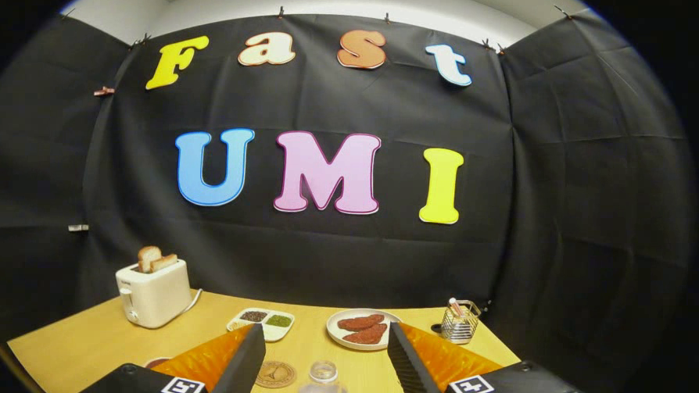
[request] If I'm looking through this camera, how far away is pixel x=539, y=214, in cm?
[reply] about 75.9cm
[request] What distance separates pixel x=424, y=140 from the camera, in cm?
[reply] about 87.1cm
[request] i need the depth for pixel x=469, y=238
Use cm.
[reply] about 86.1cm
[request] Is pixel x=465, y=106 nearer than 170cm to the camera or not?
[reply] yep
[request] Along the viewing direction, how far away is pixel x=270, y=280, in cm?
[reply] about 79.9cm
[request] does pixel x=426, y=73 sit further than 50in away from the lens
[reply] nope
